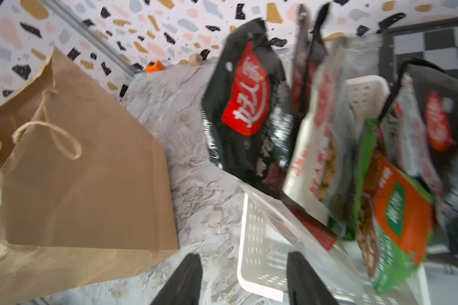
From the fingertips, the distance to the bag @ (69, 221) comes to 28 cm.
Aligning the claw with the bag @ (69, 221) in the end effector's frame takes 22 cm to the left and 11 cm down.
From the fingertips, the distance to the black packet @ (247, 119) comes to 15 cm.
